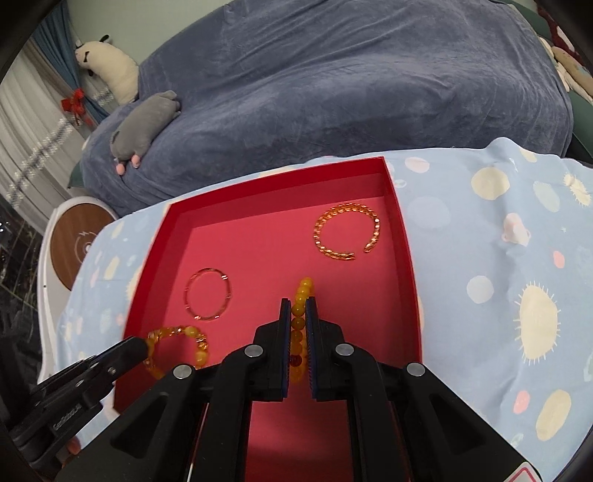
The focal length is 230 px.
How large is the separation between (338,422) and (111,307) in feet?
1.17

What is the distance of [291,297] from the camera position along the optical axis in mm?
189

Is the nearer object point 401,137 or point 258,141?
point 401,137

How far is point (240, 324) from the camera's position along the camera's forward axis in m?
0.19

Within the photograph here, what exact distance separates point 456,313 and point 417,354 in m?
0.07

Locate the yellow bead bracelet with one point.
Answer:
[300, 297]

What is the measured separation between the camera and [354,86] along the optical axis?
51.1 centimetres

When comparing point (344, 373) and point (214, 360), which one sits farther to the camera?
point (214, 360)

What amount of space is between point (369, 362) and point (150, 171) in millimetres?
1009

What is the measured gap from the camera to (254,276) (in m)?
0.21

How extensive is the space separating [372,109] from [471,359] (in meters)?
0.63

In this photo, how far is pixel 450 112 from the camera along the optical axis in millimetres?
467

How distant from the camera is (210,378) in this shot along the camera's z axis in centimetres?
7.0

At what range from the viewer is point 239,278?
215 millimetres

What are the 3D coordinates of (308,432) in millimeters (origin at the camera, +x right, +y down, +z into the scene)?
(8, 129, 124)

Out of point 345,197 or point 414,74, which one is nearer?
point 345,197

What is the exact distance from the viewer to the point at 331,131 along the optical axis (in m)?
0.60

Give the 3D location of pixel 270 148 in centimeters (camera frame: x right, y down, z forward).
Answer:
(-8.5, -31.4, 65.9)
